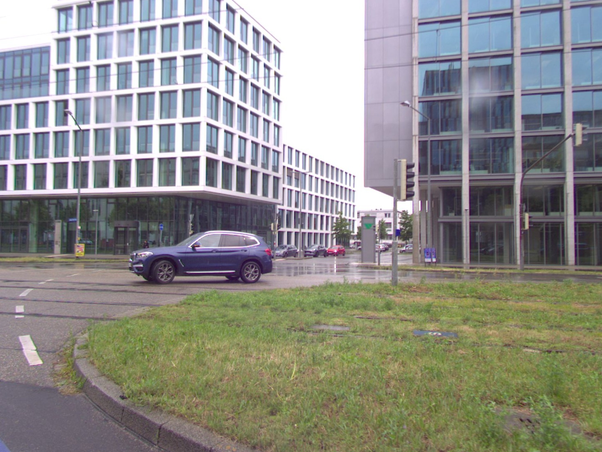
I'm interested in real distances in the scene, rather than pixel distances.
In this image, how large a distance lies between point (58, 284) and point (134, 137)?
3371 centimetres

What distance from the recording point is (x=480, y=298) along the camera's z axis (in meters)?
9.91

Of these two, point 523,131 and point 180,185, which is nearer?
point 523,131

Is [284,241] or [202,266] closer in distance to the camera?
[202,266]

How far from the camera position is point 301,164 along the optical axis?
70605 millimetres

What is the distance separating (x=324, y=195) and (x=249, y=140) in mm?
34021

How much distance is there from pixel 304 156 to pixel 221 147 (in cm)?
3112

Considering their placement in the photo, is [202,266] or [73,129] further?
[73,129]

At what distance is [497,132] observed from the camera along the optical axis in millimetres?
34688

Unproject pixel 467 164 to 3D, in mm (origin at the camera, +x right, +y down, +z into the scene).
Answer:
(14200, -5108, 34841)

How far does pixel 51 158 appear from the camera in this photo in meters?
44.6

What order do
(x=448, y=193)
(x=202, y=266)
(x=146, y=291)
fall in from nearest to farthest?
(x=146, y=291), (x=202, y=266), (x=448, y=193)

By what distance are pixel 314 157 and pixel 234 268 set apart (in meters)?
64.1

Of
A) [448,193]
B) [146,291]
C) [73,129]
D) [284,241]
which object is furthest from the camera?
[284,241]

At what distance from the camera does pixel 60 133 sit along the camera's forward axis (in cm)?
4445

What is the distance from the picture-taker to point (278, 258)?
14089 millimetres

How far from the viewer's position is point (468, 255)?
113 ft

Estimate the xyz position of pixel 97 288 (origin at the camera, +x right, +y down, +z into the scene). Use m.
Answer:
(-5.68, 1.70, 11.26)

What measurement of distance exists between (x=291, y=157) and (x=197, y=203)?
1001 inches

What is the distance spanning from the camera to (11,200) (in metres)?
47.0

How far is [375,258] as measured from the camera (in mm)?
36622

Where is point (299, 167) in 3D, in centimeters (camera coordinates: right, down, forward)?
(-32, -988, 7045)

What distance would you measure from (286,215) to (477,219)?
34.3 metres
